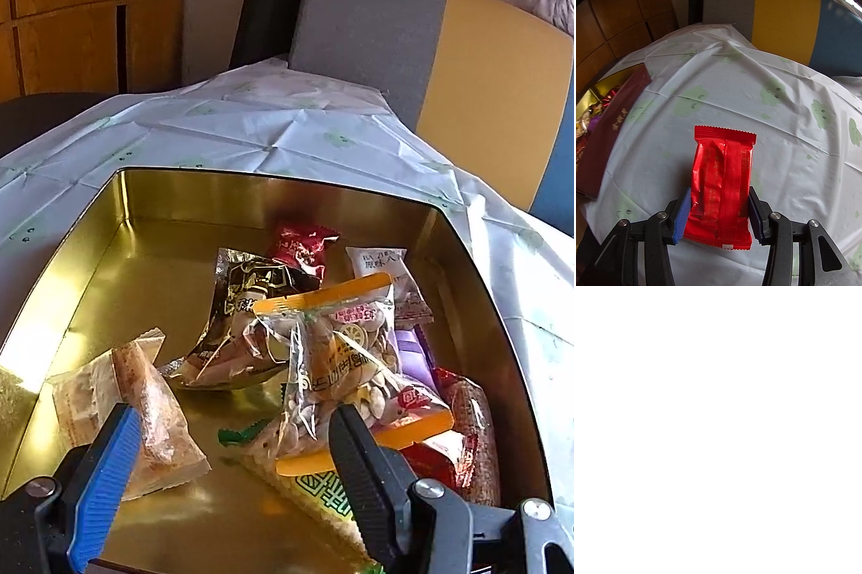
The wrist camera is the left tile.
Ranking pixel (93, 430) and the dark brown packet located at (250, 300) by distance from the camera, which comes out farther? The dark brown packet located at (250, 300).
Need the farther of pixel (47, 73) and the gold tin located at (179, 204) from the camera. Pixel (47, 73).
i need the depth for pixel (48, 511) Around 5.9cm.
camera distance: pixel (241, 49) less than pixel (305, 131)? No.
What's the depth of pixel (385, 131) in this frame? Around 55.3cm.
